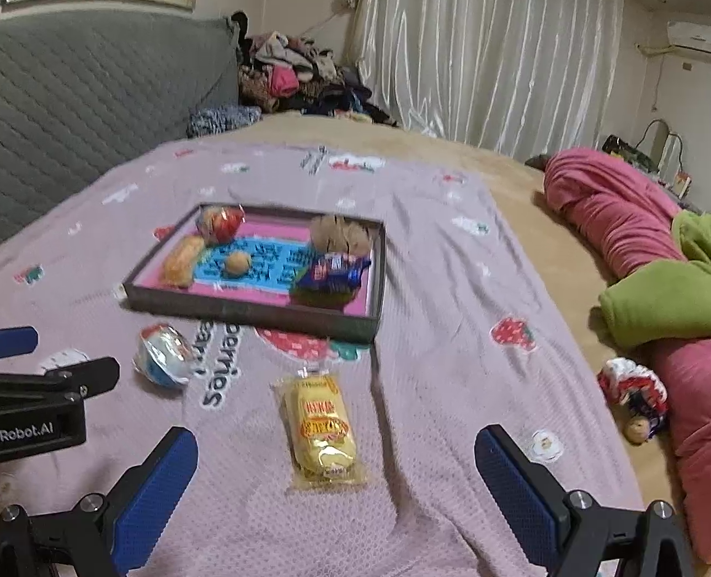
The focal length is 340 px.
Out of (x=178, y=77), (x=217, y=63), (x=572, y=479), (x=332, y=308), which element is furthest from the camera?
(x=217, y=63)

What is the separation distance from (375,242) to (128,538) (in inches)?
19.00

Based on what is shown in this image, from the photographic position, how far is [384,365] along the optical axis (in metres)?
0.32

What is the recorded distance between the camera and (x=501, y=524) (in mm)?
190

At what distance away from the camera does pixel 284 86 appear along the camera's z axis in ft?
5.13

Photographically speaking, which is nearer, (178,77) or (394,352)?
(394,352)

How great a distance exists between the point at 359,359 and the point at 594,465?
26.8 centimetres

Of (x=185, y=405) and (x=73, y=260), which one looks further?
(x=73, y=260)

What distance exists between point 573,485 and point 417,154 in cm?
110.7

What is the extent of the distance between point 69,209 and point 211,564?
28.74 inches

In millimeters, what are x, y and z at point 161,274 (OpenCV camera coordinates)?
(-253, -25, 393)

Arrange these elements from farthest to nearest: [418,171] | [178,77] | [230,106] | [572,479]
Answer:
1. [230,106]
2. [178,77]
3. [418,171]
4. [572,479]

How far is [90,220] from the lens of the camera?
1.612ft

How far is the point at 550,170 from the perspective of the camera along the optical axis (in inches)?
32.88

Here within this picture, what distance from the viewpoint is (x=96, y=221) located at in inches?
19.34

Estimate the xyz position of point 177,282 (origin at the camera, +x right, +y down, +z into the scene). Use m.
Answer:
(-0.218, -0.012, 0.378)

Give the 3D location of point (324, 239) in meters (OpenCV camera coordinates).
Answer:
(-0.040, -0.065, 0.441)

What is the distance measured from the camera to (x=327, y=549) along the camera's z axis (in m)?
0.17

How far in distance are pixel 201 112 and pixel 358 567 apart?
5.070 ft

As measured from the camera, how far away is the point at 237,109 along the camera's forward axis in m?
1.34

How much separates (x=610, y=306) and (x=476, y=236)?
0.892 ft

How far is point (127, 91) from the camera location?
773mm

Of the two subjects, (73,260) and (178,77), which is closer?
(73,260)
